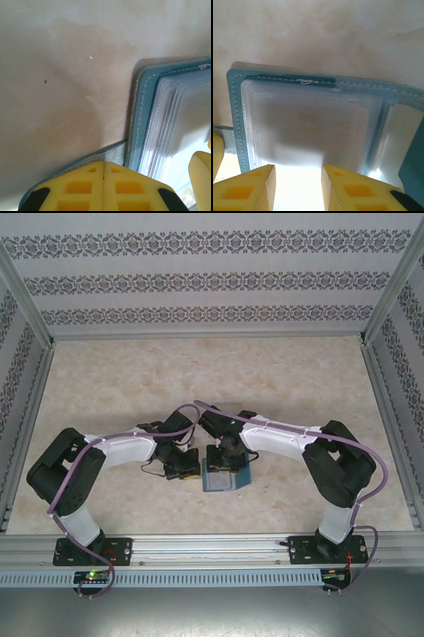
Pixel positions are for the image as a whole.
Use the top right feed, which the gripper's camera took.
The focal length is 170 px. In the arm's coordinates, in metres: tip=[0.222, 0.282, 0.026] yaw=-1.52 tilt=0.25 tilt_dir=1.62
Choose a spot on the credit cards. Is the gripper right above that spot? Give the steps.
Credit cards: pixel (326, 126)
Where the gripper would land: (302, 161)
Gap right in the picture ≈ 0.012 m
Gap up in the picture ≈ 0.023 m
Picture right, in the arm's axes = (cos(yaw), sin(yaw)) = (cos(-1.52), sin(-1.52)) = (0.051, -0.999)
Picture up, in the arm's axes = (-sin(yaw), cos(yaw)) = (0.999, 0.051)
Move = gap right * picture right + gap up * picture up = 0.012 * (0.051, -0.999) + 0.023 * (0.999, 0.051) = (0.024, -0.011) m
New position = tip + move = (0.222, 0.282) + (0.024, -0.011) = (0.246, 0.271) m
Length of the move = sqrt(0.024^2 + (-0.011)^2) = 0.026 m
Lined up (within 0.02 m)? 0.026 >= 0.02, so no
